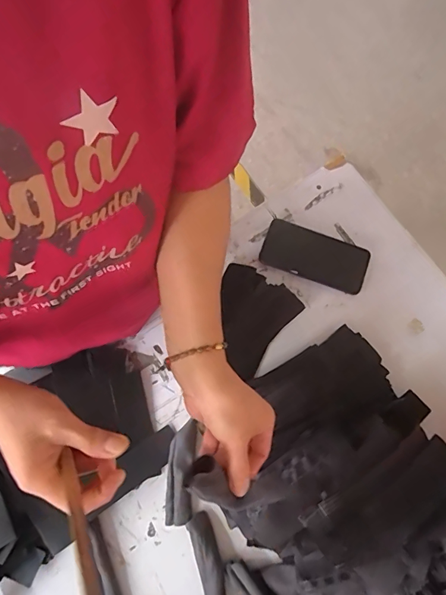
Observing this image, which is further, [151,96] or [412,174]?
[412,174]

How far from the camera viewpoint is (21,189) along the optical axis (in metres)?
0.253

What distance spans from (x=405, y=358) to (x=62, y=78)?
588 millimetres

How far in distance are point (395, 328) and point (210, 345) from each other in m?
0.378

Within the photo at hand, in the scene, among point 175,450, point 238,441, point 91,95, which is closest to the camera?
point 91,95

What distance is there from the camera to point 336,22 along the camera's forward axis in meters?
1.815

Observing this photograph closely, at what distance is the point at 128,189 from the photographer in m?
0.306

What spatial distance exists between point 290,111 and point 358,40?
2.072ft

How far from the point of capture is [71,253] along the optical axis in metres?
0.321

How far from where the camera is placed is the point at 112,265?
376mm

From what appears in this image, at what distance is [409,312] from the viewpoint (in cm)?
64.7

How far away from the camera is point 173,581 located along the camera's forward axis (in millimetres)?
556

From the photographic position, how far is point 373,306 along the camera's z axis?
65.4 cm

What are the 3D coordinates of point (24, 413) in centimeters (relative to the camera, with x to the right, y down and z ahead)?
(-16.2, 9.5, 34.0)

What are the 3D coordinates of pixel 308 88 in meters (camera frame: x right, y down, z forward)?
(0.307, -0.746, 1.485)

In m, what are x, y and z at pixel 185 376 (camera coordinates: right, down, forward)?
(-0.036, 0.075, 0.398)

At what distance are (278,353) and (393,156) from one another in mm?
1363

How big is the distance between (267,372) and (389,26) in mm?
1885

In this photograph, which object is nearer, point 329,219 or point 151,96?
point 151,96

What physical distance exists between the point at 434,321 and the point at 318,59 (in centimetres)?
151.4

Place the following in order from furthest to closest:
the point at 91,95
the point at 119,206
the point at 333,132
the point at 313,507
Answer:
the point at 333,132 → the point at 313,507 → the point at 119,206 → the point at 91,95

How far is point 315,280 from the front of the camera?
0.650 m

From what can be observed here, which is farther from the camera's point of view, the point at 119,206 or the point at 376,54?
the point at 376,54
